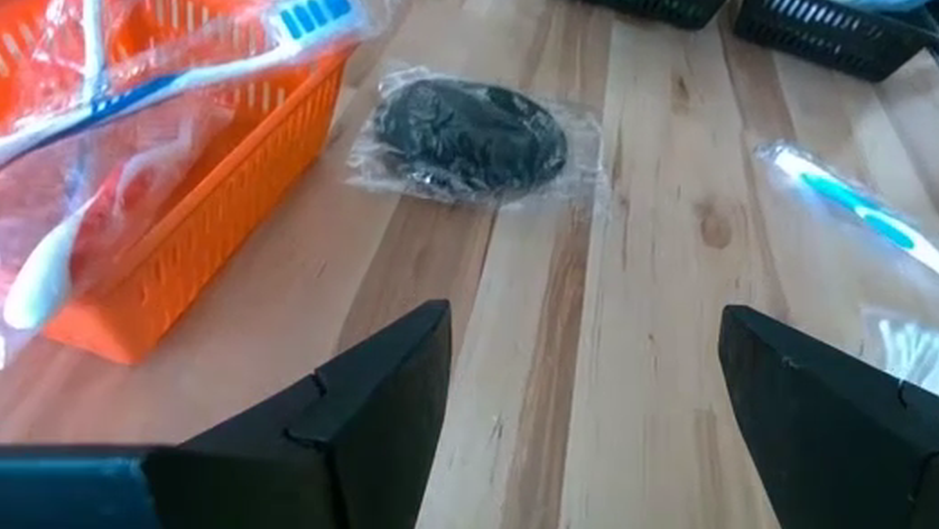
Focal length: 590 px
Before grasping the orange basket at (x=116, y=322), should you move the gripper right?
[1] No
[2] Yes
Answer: 1
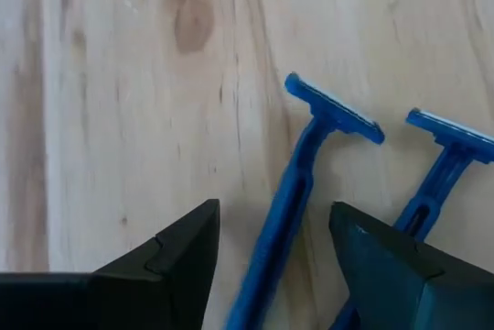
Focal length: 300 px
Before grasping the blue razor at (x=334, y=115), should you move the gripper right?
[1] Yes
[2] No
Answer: 1
